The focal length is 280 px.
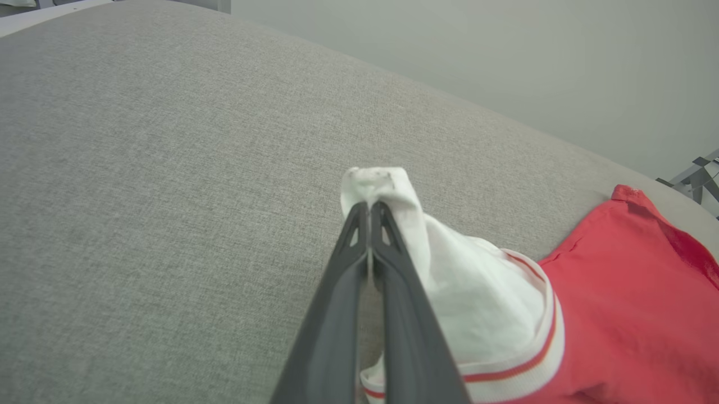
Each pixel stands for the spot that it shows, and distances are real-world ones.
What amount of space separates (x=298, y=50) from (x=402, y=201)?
0.301 m

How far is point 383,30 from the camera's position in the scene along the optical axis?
554 mm

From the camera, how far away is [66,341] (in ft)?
0.348

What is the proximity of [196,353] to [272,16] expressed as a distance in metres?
0.647

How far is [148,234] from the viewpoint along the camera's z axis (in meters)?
0.140

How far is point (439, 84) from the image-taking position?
0.612 metres

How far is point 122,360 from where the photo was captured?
4.27 inches

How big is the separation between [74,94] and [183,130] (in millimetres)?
85

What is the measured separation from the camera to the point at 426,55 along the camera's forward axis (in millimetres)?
575

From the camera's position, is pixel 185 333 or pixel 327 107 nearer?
pixel 185 333

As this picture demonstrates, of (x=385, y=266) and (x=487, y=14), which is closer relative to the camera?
(x=385, y=266)

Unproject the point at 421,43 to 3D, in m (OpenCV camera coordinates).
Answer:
(0.129, -0.308, 0.559)

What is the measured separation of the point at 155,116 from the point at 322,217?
0.460 ft

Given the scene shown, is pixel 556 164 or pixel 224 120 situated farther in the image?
pixel 556 164

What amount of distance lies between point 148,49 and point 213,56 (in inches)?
2.20

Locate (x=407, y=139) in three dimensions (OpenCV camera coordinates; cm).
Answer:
(4.6, -5.0, 25.8)

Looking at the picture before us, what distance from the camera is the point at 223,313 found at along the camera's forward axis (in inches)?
5.11

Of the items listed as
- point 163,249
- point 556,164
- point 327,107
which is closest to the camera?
point 163,249

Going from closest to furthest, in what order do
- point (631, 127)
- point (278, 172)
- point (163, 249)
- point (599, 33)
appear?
point (163, 249)
point (278, 172)
point (599, 33)
point (631, 127)

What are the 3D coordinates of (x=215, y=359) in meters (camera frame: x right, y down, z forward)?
(-0.064, 0.075, 0.119)

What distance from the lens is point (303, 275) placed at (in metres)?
0.151

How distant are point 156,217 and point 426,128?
9.43 inches

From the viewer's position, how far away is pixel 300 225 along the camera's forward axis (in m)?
0.169
